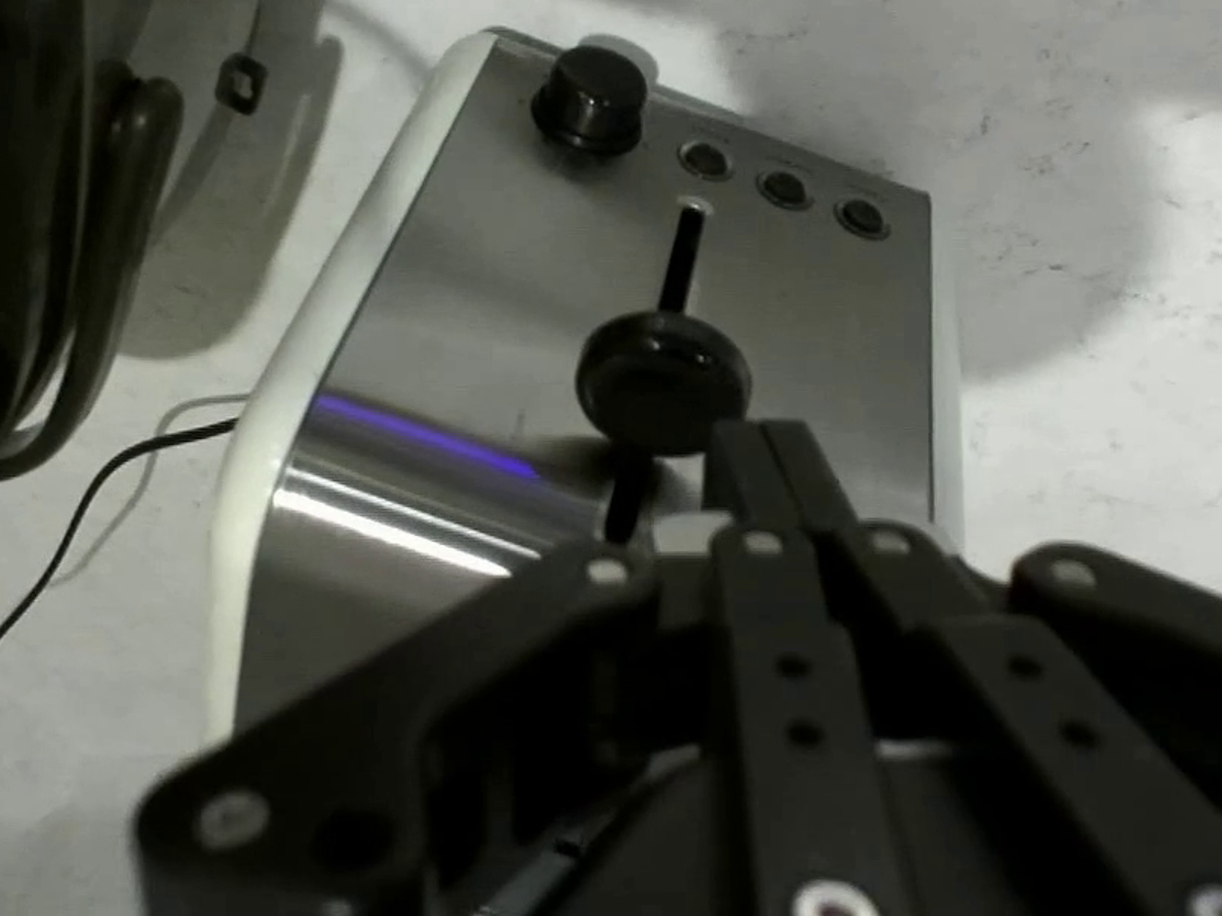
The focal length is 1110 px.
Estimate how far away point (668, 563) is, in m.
0.130
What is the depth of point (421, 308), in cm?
23.7
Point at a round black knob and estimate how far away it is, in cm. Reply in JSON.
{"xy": [591, 102], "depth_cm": 27.5}
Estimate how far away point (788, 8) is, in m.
0.310
